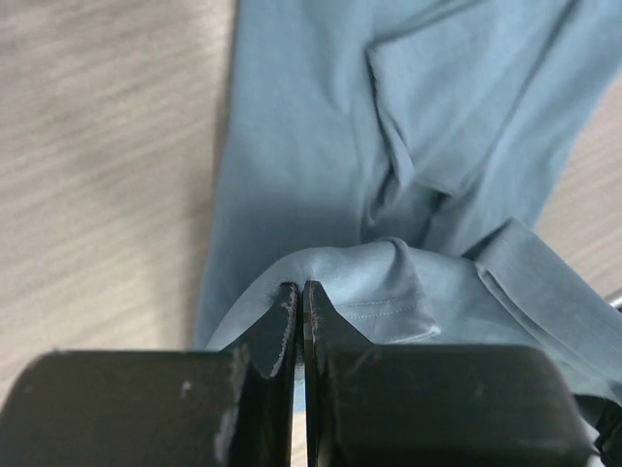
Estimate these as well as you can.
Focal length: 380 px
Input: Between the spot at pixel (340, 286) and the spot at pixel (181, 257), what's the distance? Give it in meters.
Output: 0.102 m
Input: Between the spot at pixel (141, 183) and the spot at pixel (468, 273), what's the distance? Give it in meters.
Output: 0.185 m
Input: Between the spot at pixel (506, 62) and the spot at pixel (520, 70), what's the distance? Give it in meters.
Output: 0.019 m
